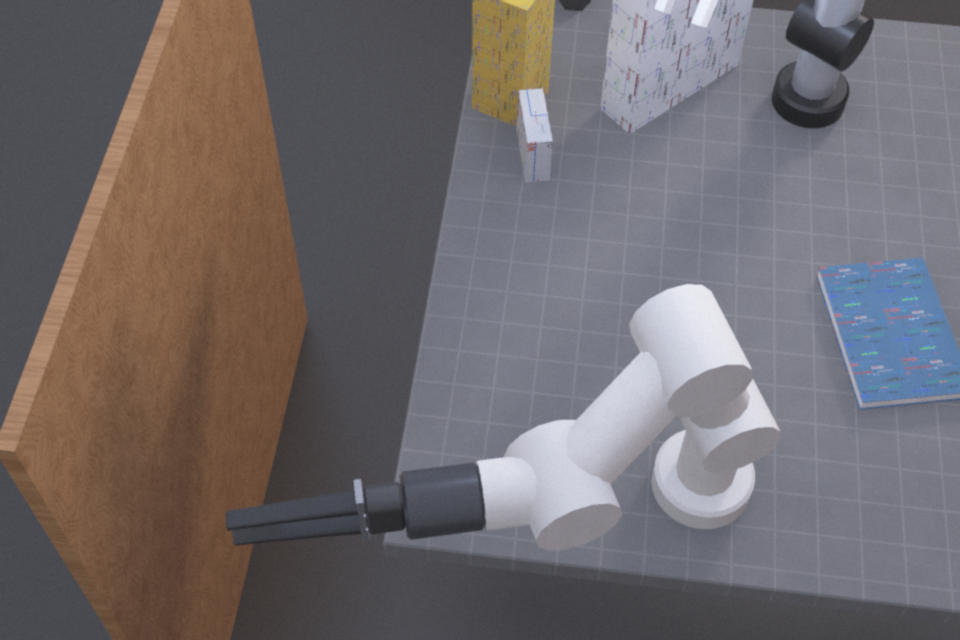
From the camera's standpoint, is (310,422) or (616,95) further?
(310,422)

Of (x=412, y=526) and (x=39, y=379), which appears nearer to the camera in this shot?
(x=412, y=526)

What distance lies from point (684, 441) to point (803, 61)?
0.559 metres

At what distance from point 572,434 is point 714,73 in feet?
2.373

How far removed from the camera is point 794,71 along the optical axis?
5.276ft

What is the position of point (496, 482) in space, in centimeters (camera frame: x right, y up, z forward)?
(1.4, -13.5, 108.9)

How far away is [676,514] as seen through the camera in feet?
4.292

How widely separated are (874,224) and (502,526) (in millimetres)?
686

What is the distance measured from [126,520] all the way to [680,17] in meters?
0.880

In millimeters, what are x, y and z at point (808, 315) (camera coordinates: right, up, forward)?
(368, 5, 1465)

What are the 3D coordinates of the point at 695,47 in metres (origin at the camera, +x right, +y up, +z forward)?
(0.260, 0.329, 1.578)

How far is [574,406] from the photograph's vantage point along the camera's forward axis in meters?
1.397

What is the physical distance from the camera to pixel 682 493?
1301 millimetres

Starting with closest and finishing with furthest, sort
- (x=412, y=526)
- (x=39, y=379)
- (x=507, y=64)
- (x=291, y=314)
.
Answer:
(x=412, y=526), (x=39, y=379), (x=507, y=64), (x=291, y=314)

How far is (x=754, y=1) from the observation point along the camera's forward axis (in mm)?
3037

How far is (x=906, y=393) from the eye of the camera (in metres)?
1.391

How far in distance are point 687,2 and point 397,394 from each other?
1134 mm

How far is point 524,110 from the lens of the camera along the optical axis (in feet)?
5.055

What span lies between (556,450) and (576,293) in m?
0.411

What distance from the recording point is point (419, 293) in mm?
2564

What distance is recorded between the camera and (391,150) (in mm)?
2772

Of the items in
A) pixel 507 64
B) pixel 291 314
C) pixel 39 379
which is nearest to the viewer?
pixel 39 379

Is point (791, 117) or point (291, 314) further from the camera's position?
point (291, 314)
